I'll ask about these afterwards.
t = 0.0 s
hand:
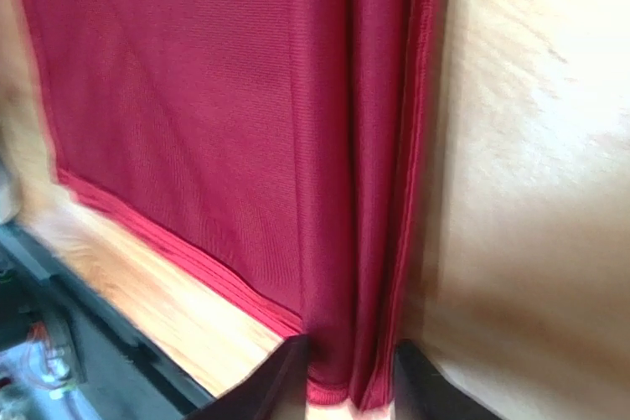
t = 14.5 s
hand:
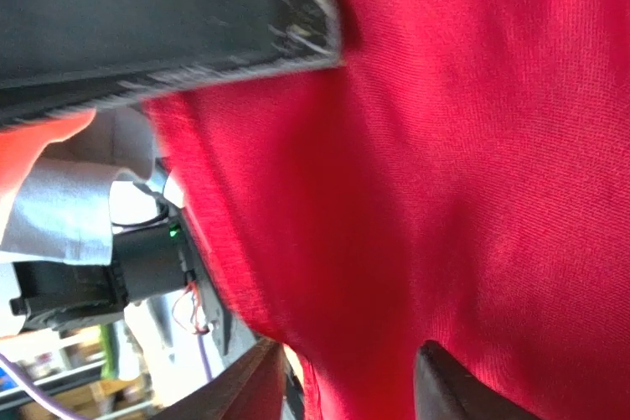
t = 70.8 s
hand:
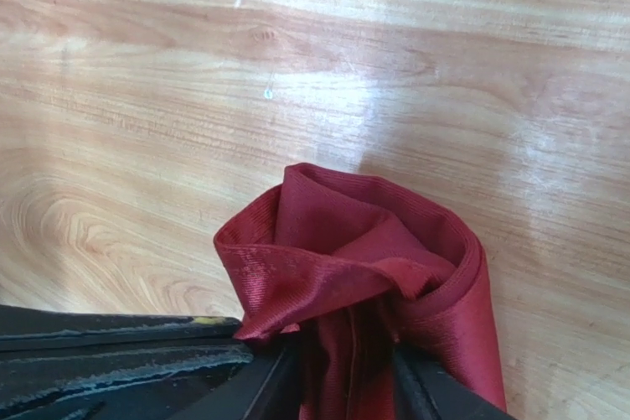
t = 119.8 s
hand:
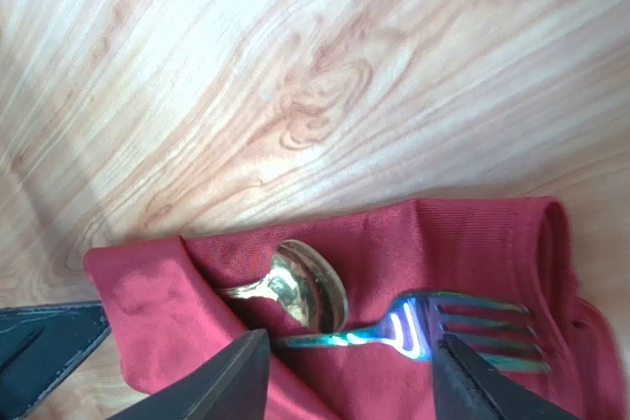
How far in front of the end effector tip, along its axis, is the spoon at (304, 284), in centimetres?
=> approx. 3.1 cm
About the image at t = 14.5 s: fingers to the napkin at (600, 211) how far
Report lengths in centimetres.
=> approx. 7.4 cm
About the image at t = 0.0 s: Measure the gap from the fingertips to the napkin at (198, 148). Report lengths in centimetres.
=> approx. 9.6 cm
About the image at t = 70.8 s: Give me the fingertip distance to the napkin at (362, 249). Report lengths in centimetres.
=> approx. 3.4 cm
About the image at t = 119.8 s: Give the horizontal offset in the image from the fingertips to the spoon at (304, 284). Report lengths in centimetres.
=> 1.4 cm to the left
